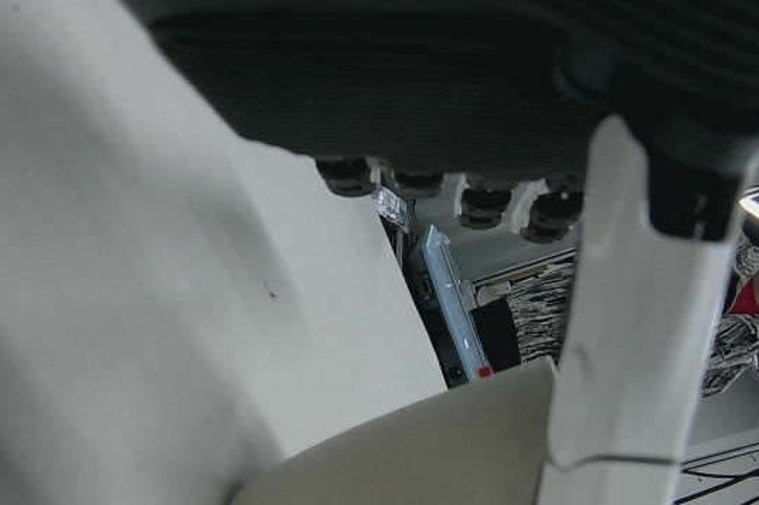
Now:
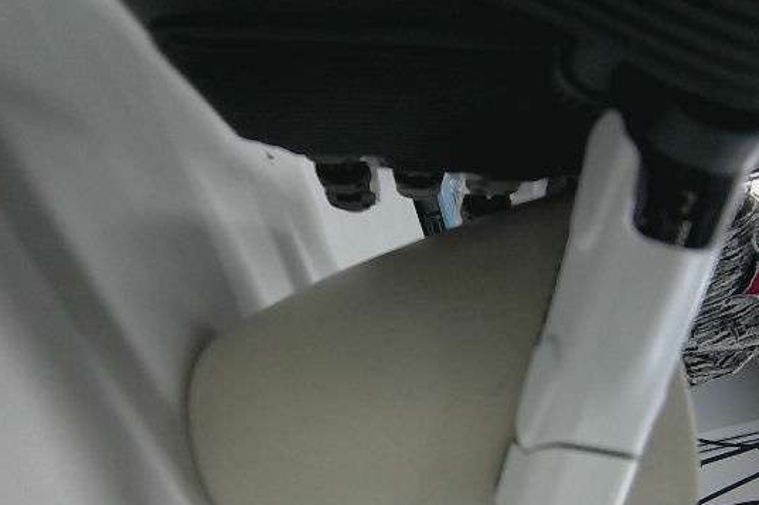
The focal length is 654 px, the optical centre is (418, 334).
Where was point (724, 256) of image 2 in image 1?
hidden
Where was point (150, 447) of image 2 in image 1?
out of view
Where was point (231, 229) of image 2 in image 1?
[242, 373]
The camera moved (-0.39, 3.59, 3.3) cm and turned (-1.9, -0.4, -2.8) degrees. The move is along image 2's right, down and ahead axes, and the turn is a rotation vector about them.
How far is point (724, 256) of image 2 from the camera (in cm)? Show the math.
Match in image 1: hidden, so can't triangulate
Estimated depth ≈ 153.6 cm
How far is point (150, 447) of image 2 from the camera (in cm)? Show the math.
Match in image 1: out of view, so can't triangulate
Estimated depth ≈ 13.8 cm
